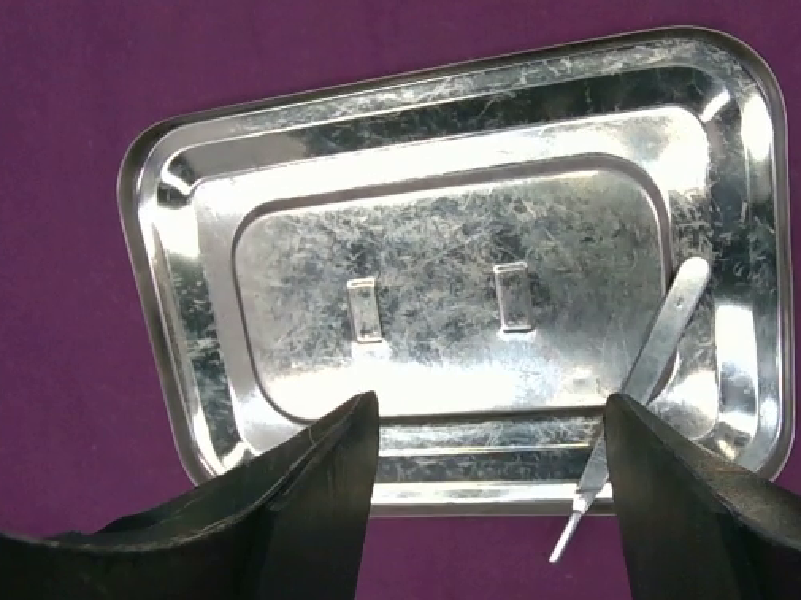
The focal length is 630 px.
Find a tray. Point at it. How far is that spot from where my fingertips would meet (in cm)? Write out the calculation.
Where the fingertips would meet: pixel (490, 409), depth ≈ 14.9 cm
Tray: pixel (454, 240), depth ≈ 22.9 cm
Ahead = object depth - fingertip depth = 22.9 - 14.9 = 8.0 cm
Right of the fingertips ≈ -1.4 cm
Down from the fingertips ≈ -5.2 cm
Total distance = √(ahead² + right² + down²) = √(8.0² + (-1.4)² + (-5.2)²) = 9.6 cm
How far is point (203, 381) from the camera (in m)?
0.264
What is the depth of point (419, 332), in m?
0.240
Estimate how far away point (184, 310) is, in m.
0.258
